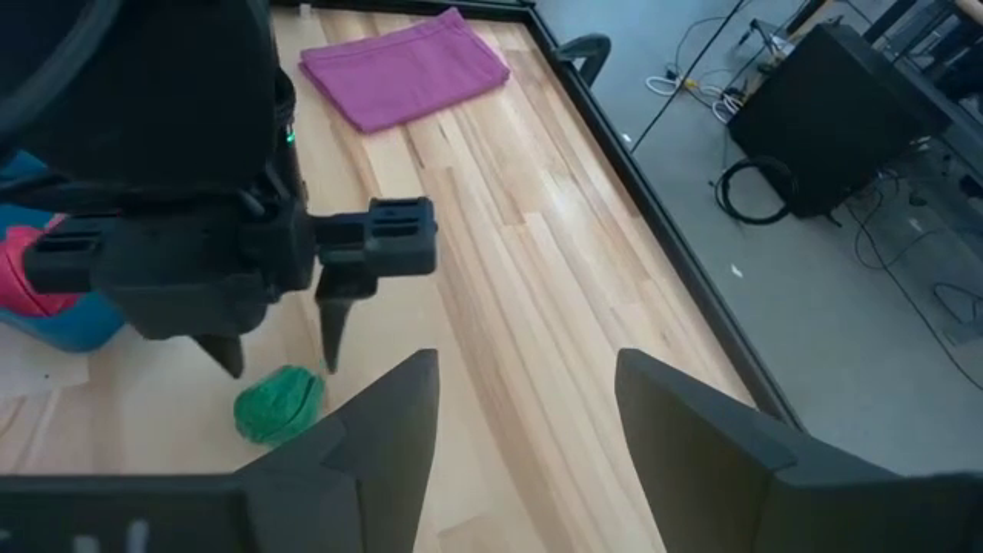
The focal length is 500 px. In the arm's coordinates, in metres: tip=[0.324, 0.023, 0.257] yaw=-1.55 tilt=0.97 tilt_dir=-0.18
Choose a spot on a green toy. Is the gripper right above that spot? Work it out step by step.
Green toy: pixel (278, 406)
Going straight down, the gripper lands at: (388, 523)
Gap right in the image ~ -0.081 m
Gap up in the image ~ 0.059 m
Image right, in the arm's axes = (cos(yaw), sin(yaw)) = (cos(-1.55), sin(-1.55)) = (0.021, -1.000)
Image up, in the arm's axes = (-sin(yaw), cos(yaw)) = (1.000, 0.021)
Move = gap right * image right + gap up * image up = -0.081 * (0.021, -1.000) + 0.059 * (1.000, 0.021) = (0.057, 0.082) m
Goal = tip + move = (0.324, 0.023) + (0.057, 0.082) = (0.381, 0.105) m
Length of the move = sqrt(0.057**2 + 0.082**2) = 0.100 m
Lined up (within 0.02 m)? 0.100 >= 0.02, so no
